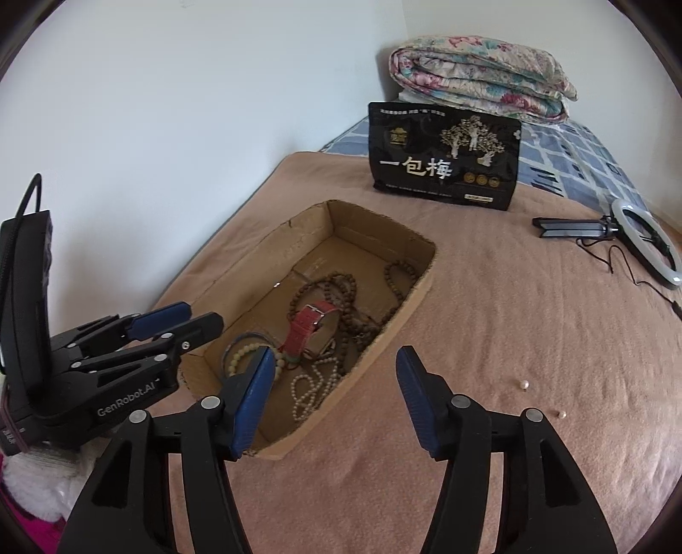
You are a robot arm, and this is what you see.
Which one is farther, camera-wise: the black printed pouch at (443, 162) or the pink-brown blanket at (512, 324)?
black printed pouch

Between the pink-brown blanket at (512, 324) and the folded floral quilt at (482, 81), what's the distance? (Unit: centimetres) Round it.
94

Of the spot at pixel (288, 259) and the spot at pixel (403, 476), is the latter farther from the camera? Yes or no?
no

Less than 40 cm between the lens and the spot at pixel (385, 459)? Yes or no?
yes

What distance is the folded floral quilt at (482, 81) from the camera at? (Unit: centimetres) Round it.
63

